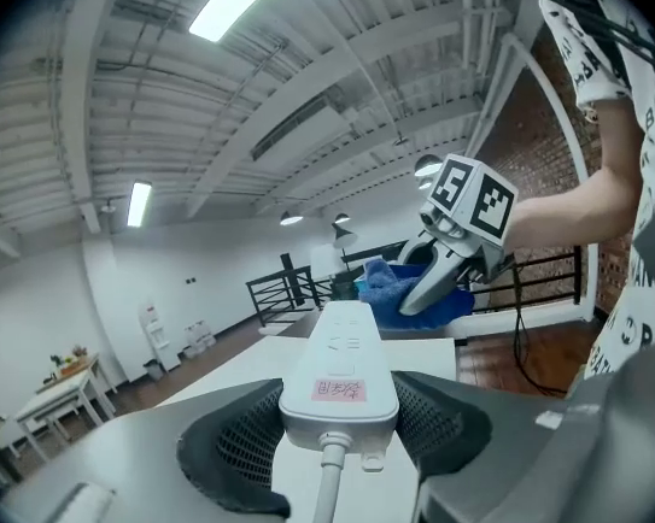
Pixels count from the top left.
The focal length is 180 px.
The spot at pixel (323, 178) is how far from the camera (m)? Roughly is fine. Answer in a sentence.
The spot at pixel (323, 178) sits 4.4 meters from the camera.
Any idea how far the spot at pixel (291, 312) is from the spot at pixel (323, 178) (m)? Roughly is fine. Answer in a sentence.
The distance of the spot at pixel (291, 312) from the spot at pixel (323, 178) is about 3.3 meters.
How far does the camera sit from the spot at pixel (167, 344) (m)? Roughly is fine. Answer in a sentence.
The depth of the spot at pixel (167, 344) is 2.3 meters.
